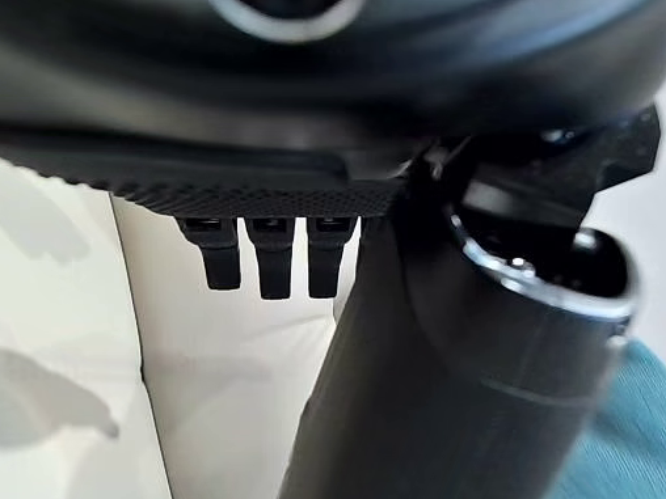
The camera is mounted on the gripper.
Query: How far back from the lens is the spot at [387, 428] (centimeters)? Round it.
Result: It's about 7 centimeters away.
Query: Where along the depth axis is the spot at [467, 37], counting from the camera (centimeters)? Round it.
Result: About 5 centimeters.
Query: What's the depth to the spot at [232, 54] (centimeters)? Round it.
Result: It's about 5 centimeters away.
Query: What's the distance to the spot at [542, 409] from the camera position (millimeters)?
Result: Close to 66 millimeters.
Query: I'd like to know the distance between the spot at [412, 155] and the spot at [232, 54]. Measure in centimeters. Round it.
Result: Around 3 centimeters.
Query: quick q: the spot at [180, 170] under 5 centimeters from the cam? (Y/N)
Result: N
